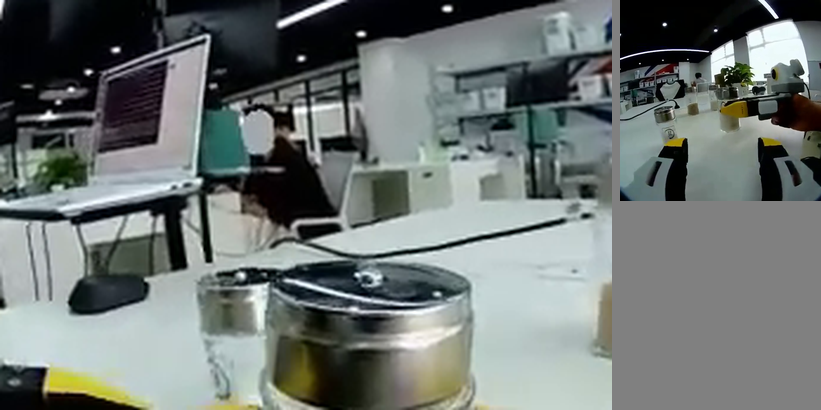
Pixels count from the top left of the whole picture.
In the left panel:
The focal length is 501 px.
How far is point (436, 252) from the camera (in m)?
0.662
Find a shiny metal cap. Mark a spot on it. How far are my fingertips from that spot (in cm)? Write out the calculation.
Where the fingertips would meet: pixel (408, 390), depth ≈ 12.8 cm
Shiny metal cap: pixel (371, 335), depth ≈ 8.7 cm
Forward = object depth − fingertip depth = 8.7 − 12.8 = -4.1 cm
Right of the fingertips ≈ -1.0 cm
Down from the fingertips ≈ -2.9 cm
Total distance = √(forward² + right² + down²) = √((-4.1)² + (-1.0)² + (-2.9)²) = 5.1 cm
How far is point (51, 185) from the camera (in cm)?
274.0
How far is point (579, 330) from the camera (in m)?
0.334
